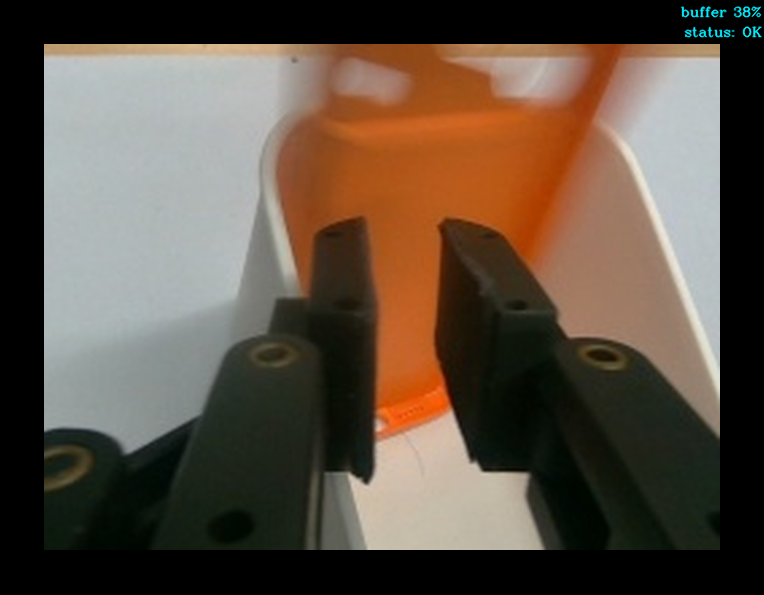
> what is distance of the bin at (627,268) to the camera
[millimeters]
roughly 154 mm
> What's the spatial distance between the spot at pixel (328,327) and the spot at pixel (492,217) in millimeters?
roughly 81 mm
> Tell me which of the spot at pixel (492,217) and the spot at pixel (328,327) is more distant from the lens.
the spot at pixel (492,217)
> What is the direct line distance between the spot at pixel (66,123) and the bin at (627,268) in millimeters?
roughly 188 mm
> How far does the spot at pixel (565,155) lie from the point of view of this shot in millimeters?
roughly 150 mm
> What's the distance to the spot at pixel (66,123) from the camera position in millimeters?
roughly 203 mm
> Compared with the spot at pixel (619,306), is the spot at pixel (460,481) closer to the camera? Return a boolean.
false
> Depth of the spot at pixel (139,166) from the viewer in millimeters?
roughly 206 mm
